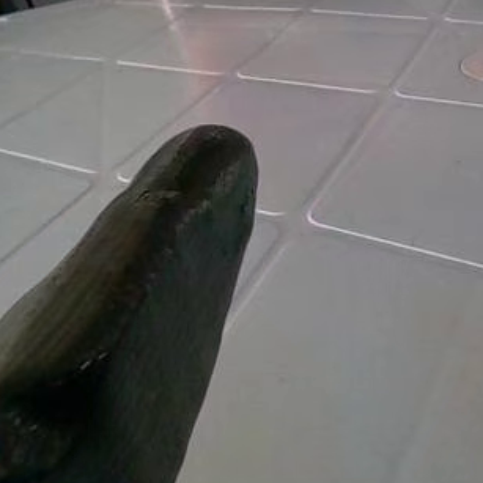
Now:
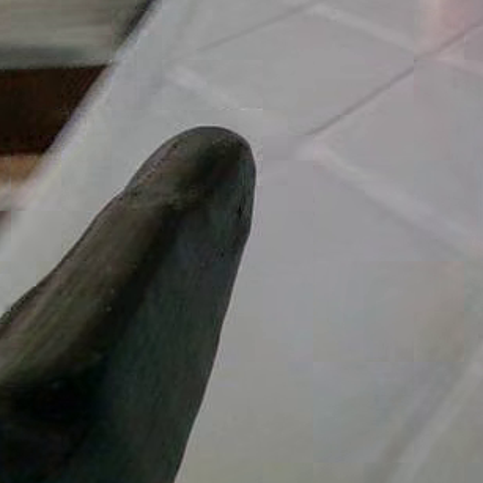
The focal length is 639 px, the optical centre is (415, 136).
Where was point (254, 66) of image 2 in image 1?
out of view
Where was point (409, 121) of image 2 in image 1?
hidden
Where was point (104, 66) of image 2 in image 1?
out of view
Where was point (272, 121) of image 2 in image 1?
out of view
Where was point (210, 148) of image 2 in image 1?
on the gripper
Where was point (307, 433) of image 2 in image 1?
out of view
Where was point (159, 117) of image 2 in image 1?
out of view
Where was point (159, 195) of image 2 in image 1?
on the gripper
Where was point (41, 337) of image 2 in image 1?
on the gripper
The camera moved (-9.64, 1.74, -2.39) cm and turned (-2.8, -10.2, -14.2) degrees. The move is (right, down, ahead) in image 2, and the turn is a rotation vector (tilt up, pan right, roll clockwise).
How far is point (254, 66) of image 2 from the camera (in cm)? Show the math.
Match in image 1: out of view, so can't triangulate
Depth ≈ 33.0 cm
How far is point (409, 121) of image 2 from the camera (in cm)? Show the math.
Match in image 1: hidden, so can't triangulate
Depth ≈ 28.1 cm
